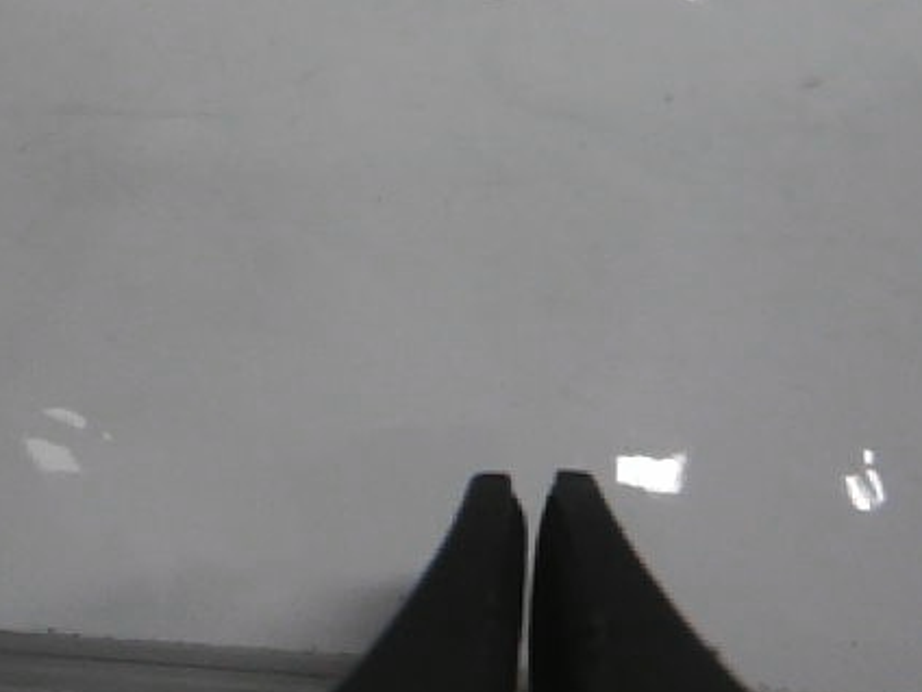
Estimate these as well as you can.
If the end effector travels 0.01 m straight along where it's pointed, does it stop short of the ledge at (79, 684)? yes
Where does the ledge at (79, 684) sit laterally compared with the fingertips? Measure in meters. 0.065 m left
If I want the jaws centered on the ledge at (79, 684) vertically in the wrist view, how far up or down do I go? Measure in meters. 0.042 m down
